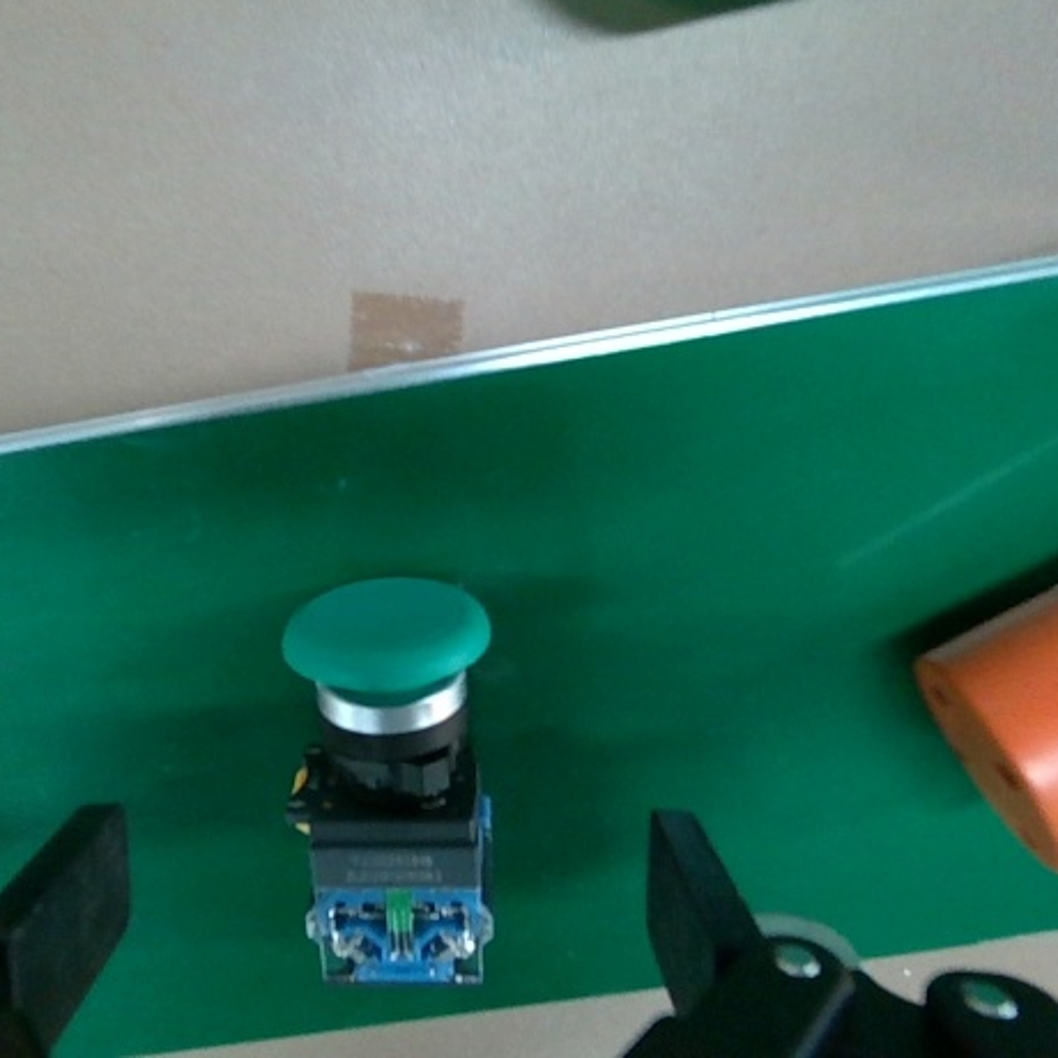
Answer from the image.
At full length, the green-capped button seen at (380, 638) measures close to 3.9 cm.
